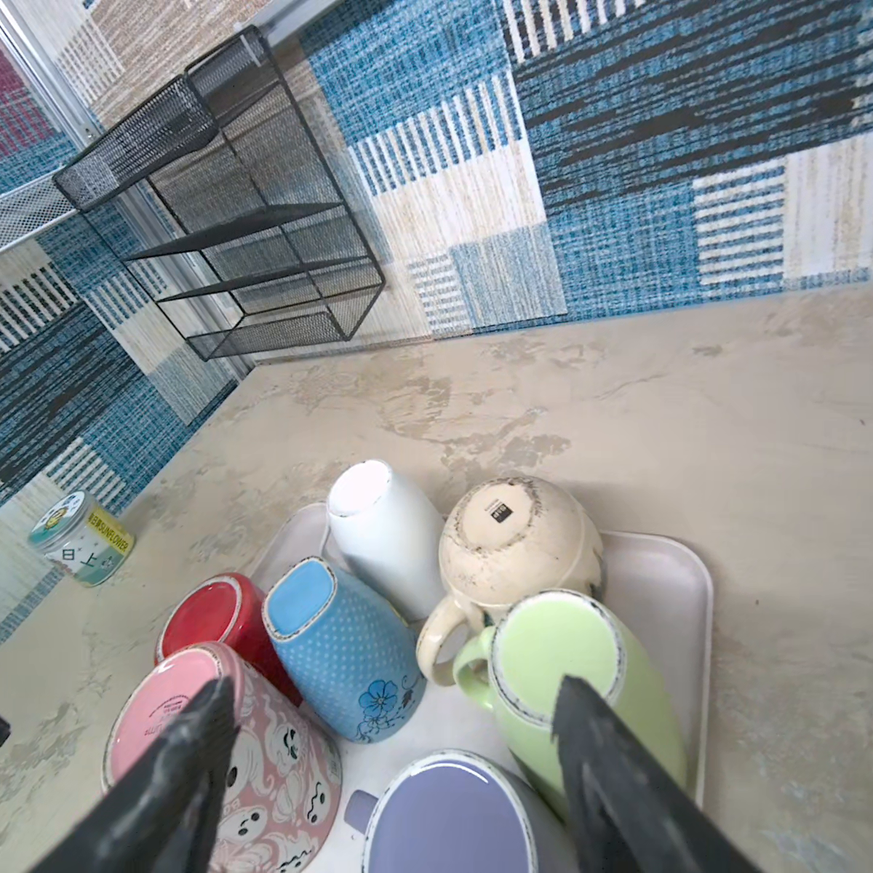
(1) Using only one horizontal arrow key, which one, left or right, walks a crosshair from the red mug at (217, 613) onto the pale green mug at (561, 634)?
Solution: Right
(2) From the camera's view, can you rule out the red mug at (217, 613) being to the right of the pale green mug at (561, 634)?
Solution: Yes
(3) A helper must lay a rope straight from the camera to one object. Which requires the shortest rope, the pale green mug at (561, 634) or the red mug at (217, 613)?
Solution: The pale green mug
